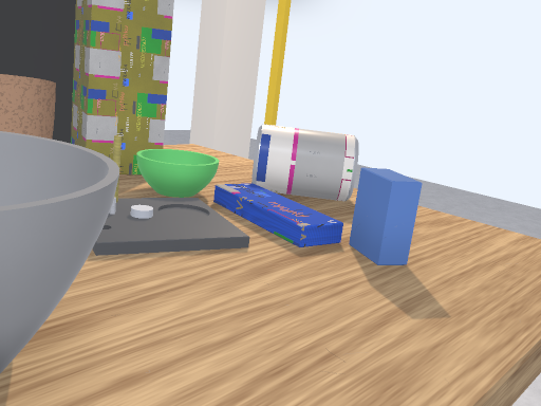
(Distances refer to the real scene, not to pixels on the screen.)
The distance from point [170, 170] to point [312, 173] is 6.0 inches.
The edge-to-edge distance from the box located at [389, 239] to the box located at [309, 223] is 0.3 inches.
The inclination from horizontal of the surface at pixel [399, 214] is 90 degrees.
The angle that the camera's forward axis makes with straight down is 76 degrees.
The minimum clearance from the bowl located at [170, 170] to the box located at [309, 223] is 0.4 inches.
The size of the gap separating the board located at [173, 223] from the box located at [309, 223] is 1.0 inches.
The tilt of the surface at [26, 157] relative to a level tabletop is 79 degrees.
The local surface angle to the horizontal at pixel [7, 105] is 89 degrees.
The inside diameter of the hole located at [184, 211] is 1.8 inches.
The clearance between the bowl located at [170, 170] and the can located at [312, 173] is 1.5 inches.
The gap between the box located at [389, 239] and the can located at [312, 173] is 4.8 inches.
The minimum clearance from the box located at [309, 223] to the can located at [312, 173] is 0.8 inches.
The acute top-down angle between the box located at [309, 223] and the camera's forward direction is 37 degrees.
